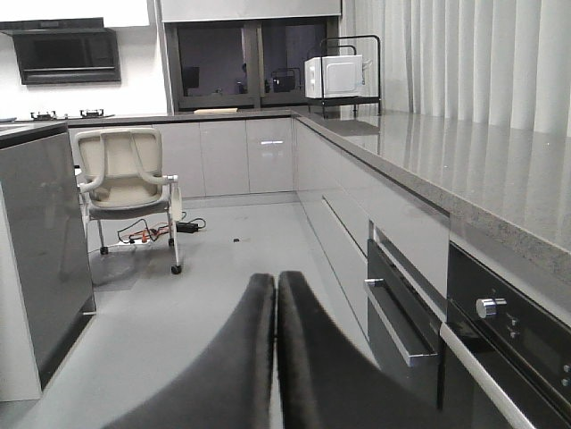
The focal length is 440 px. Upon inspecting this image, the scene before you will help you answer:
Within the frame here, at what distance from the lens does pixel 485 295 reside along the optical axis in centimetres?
74.6

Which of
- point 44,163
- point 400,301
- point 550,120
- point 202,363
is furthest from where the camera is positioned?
point 44,163

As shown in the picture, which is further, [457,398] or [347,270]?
[347,270]

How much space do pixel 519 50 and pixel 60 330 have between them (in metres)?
2.07

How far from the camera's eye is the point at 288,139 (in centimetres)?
377.0

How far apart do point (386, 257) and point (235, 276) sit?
1.29 m

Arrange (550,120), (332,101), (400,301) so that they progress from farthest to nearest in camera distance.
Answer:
(332,101) > (550,120) > (400,301)

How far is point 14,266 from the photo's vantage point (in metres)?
1.47

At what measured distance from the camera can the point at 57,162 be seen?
188.6 cm

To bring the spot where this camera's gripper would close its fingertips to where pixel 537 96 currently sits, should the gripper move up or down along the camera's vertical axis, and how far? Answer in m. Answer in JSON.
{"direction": "up", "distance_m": 0.359}

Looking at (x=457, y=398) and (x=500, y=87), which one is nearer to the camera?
(x=457, y=398)

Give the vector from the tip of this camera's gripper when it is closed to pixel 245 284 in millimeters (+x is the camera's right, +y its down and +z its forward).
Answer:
(-160, 462, 2237)

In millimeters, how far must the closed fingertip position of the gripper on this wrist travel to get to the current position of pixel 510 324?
682

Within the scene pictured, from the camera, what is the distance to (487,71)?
1903 millimetres

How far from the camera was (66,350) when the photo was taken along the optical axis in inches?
71.65

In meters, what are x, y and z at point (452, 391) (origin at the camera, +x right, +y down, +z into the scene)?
(0.358, 0.402, 0.900)

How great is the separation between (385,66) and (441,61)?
0.94 metres

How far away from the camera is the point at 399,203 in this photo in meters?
1.15

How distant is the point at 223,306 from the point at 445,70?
1.61 metres

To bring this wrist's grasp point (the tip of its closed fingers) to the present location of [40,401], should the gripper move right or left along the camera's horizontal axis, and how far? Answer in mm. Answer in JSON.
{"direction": "left", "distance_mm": 808}

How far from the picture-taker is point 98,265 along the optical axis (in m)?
2.74

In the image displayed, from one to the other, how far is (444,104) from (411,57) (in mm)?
546

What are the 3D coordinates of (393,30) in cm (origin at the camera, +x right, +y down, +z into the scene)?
(79.9, -109.1, 301.1)

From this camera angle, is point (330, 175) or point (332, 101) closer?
point (330, 175)

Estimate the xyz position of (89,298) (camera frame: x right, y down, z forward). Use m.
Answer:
(-0.890, 0.510, 2.125)

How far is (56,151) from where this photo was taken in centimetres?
188.3

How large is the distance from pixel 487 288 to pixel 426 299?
11.72 inches
